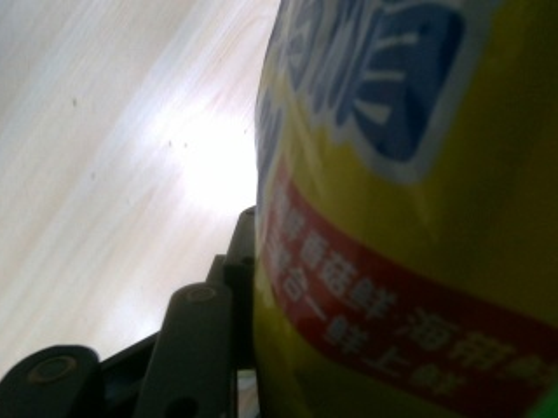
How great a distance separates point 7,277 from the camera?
20.8 cm

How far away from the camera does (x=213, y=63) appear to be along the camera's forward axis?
0.26 m

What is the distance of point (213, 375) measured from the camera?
0.06 m

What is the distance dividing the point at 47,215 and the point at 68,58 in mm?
86

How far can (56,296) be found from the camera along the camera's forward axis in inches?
9.81

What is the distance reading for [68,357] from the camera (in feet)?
0.21

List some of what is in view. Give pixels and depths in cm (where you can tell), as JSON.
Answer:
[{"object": "yellow foil", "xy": [461, 216]}, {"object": "pale table", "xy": [49, 157], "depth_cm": 19.1}]

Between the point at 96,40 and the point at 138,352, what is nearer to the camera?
the point at 138,352

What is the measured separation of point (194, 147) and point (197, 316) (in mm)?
228

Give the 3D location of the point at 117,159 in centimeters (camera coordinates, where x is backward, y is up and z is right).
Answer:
(-22.9, 3.0, -9.7)

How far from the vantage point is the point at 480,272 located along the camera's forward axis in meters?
0.05

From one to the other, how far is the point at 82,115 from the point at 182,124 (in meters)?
0.08

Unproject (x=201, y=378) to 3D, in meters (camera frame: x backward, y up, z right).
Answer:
(-0.061, -0.027, -0.012)

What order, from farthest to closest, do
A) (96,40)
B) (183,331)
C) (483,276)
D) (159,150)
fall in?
(159,150)
(96,40)
(183,331)
(483,276)

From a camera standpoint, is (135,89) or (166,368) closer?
(166,368)

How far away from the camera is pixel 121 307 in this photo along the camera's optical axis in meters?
0.32

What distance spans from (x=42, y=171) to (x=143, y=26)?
0.296 ft

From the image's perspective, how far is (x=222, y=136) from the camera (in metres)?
0.31
